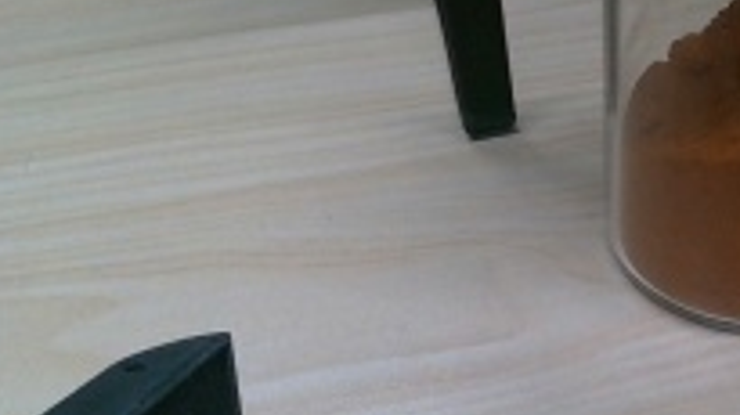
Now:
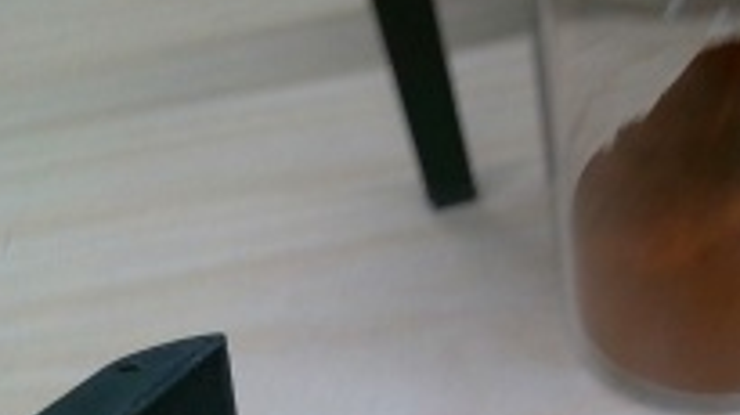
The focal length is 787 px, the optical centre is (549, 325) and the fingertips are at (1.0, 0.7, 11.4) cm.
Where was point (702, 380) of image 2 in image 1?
out of view
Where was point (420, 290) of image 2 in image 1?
[457, 214]
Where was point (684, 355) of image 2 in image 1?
[733, 275]
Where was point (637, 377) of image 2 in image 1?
[681, 299]
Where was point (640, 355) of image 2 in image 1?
[687, 276]
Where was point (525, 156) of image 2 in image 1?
[568, 92]
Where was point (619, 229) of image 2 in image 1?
[669, 144]
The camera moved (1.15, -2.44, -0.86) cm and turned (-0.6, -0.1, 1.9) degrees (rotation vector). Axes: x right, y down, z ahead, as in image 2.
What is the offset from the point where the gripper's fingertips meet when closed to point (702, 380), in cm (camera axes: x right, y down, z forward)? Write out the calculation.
Same point in image 1: out of view, so can't triangulate
Depth by eye ≈ 20.1 cm
Right of the camera = (x - centre x) * depth / focal length = (702 - 549) * 20.1 / 787 = 3.9 cm
Down from the camera = (y - centre y) * depth / focal length = (380 - 325) * 20.1 / 787 = 1.4 cm
Offset = (right, down, depth) - fingertips = (3.9, 1.4, 20.1) - (1.0, 0.7, 11.4) = (2.9, 0.7, 8.7) cm
Would the fingertips close on that exact spot? no
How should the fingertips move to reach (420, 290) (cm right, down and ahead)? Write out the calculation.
Same point in image 1: (457, 214)
Lens distortion: small
With the camera's turn undone = (457, 214) rotated by (0.6, 0.1, -1.9) degrees = (454, 209)
Disparity in y = 209 - 290 = -81 px
Pixels from centre = 209 - 325 = -116 px
Depth = (focal length * move down - pixels from centre * move ahead) / disparity = (787 * (-2.44) - (-116) * (-0.86)) / (-81) = (-1920.28 - 99.76) / (-81) = -2020.04 / (-81) = 24.9 cm
Right of the camera = (x - centre x) * depth / focal length = (420 - 549) * 24.9 / 787 = -4.1 cm
Down from the camera = (y - centre y) * depth / focal length = (290 - 325) * 24.9 / 787 = -1.1 cm
Offset = (right, down, depth) - fingertips = (-4.1, -1.1, 24.9) - (1.0, 0.7, 11.4) = (-5.1, -1.8, 13.5) cm
Would the fingertips close on that exact spot? no
